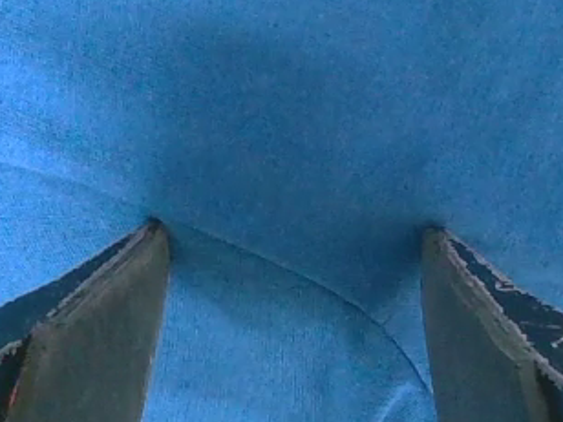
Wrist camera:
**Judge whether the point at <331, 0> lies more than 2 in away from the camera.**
yes

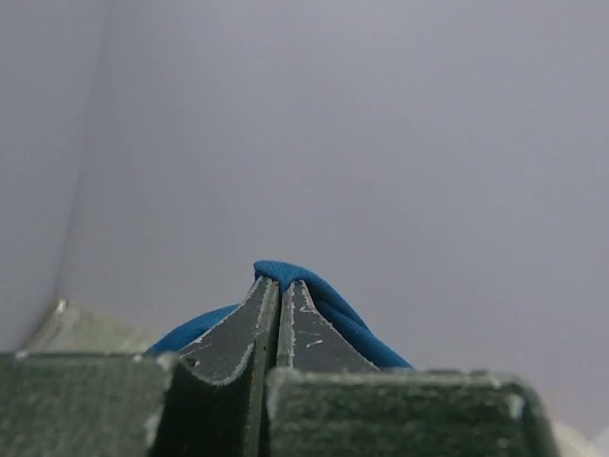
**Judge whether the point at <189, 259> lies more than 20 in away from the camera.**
yes

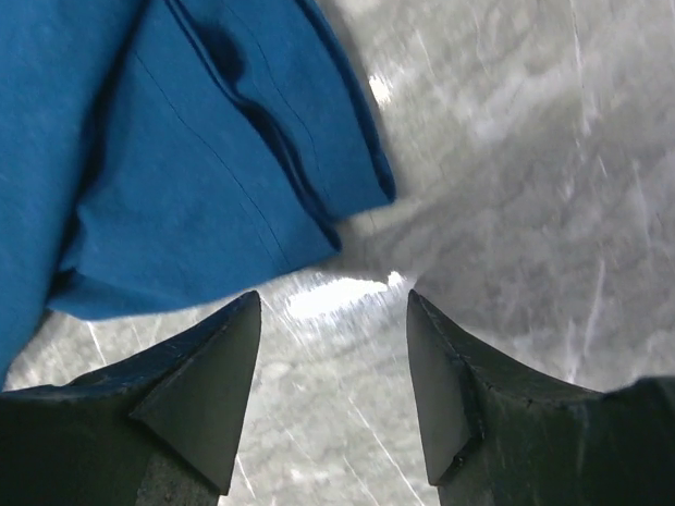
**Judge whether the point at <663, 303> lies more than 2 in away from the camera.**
yes

